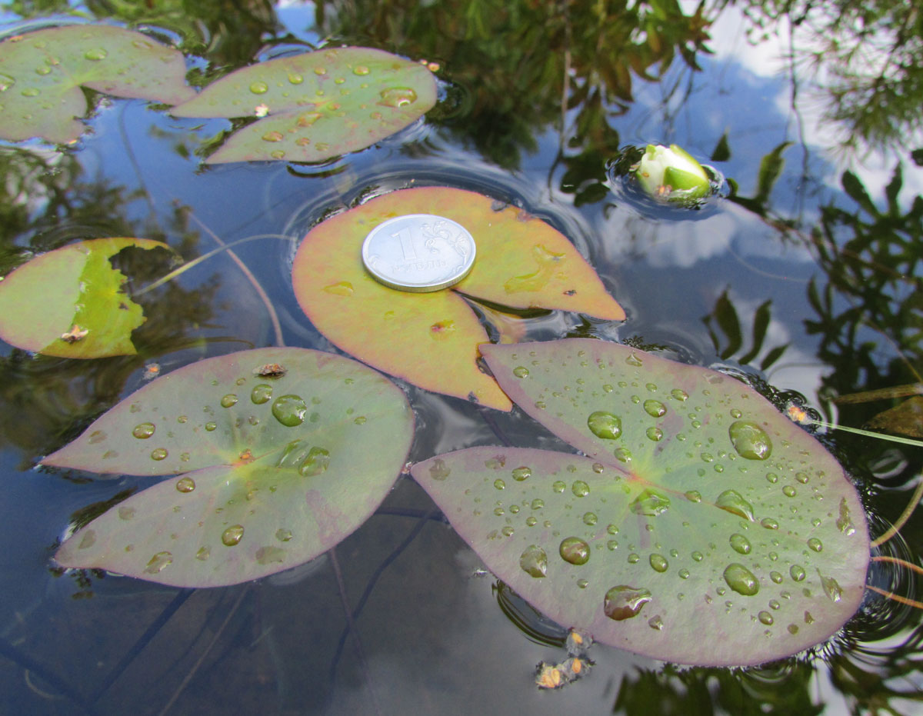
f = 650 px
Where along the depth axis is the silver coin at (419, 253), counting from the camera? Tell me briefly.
4.8 inches or so.
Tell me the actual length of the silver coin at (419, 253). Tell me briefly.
That's around 0.8 inches.
